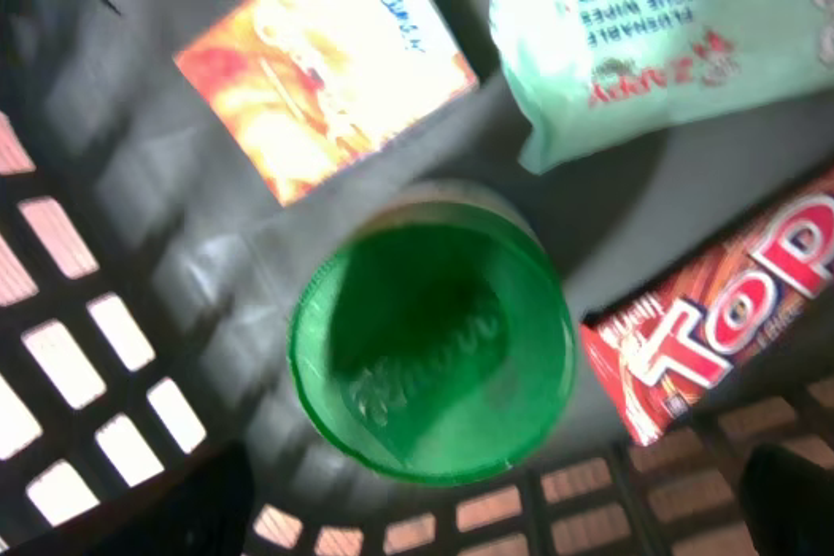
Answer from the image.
With respect to the green packet at (625, 69), is the green lid at (431, 347) on the right or the left as seen in the photo?
A: right
B: left
=> B
With the green lid at (431, 347) as the fixed target, is the green packet at (625, 69) moved down or up in the image?
A: down
B: up
=> A
